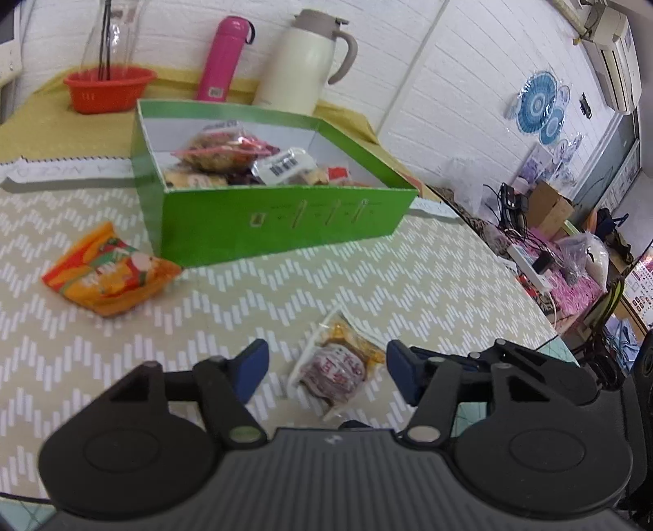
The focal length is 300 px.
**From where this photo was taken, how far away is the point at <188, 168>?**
I'd say 231 mm.

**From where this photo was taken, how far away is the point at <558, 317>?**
I'd say 704 mm.

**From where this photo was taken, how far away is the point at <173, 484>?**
I'd say 38 mm.

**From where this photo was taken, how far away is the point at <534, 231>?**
I'd say 1217 mm.

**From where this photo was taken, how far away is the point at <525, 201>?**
I'd say 1124 mm.

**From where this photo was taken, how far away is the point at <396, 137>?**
I'd say 837 mm.

